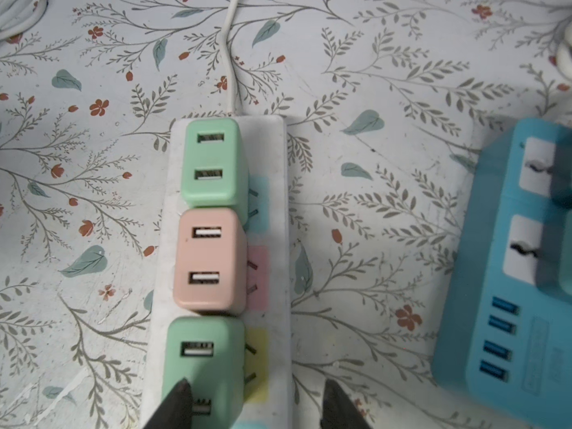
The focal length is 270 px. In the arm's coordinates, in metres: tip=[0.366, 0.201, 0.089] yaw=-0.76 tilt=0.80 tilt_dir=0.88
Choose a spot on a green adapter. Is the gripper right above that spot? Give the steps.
Green adapter: at (205, 340)
Spot straight below the gripper: (261, 376)
Gap right in the picture ≈ -0.018 m
Gap up in the picture ≈ 0.017 m
Picture right, in the arm's axes = (cos(yaw), sin(yaw)) = (cos(-0.76), sin(-0.76)) = (0.725, -0.689)
Picture up, in the arm's axes = (-sin(yaw), cos(yaw)) = (0.689, 0.725)
Move = gap right * picture right + gap up * picture up = -0.018 * (0.725, -0.689) + 0.017 * (0.689, 0.725) = (-0.001, 0.025) m
New position = tip + move = (0.366, 0.201) + (-0.001, 0.025) = (0.365, 0.226) m
Distance to move = sqrt((-0.001)^2 + 0.025^2) = 0.025 m
Lined up (within 0.02 m)? 0.025 >= 0.02, so no
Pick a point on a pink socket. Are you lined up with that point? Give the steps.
Pink socket: at (210, 267)
Spot straight below the gripper: (261, 376)
Gap right in the picture ≈ -0.017 m
Gap up in the picture ≈ 0.043 m
Picture right, in the arm's axes = (cos(yaw), sin(yaw)) = (cos(-0.76), sin(-0.76)) = (0.725, -0.689)
Picture up, in the arm's axes = (-sin(yaw), cos(yaw)) = (0.689, 0.725)
Move = gap right * picture right + gap up * picture up = -0.017 * (0.725, -0.689) + 0.043 * (0.689, 0.725) = (0.017, 0.043) m
New position = tip + move = (0.366, 0.201) + (0.017, 0.043) = (0.383, 0.244) m
Distance to move = sqrt(0.017^2 + 0.043^2) = 0.046 m
Lined up (within 0.02 m)? 0.046 >= 0.02, so no
